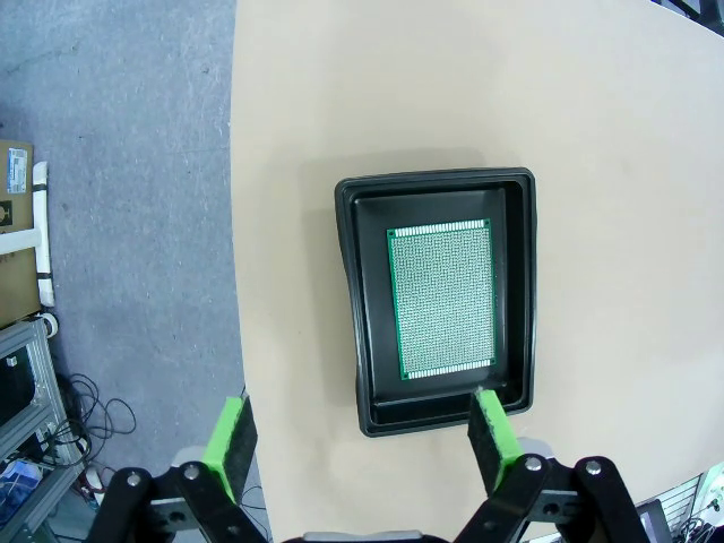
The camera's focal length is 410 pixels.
lens-to-point at column 462, row 201 distance (centimetres) = 29.0
the point at column 473, row 299 z distance from camera (centimetres) = 30.7
distance from camera to the BCB at column 441, row 299 (centimetres) = 30.5
the BCB at column 441, row 299–the tray at column 359, row 318 distance (centimetres) = 7.1
distance from camera to the point at column 657, row 457 (centimetres) = 37.2
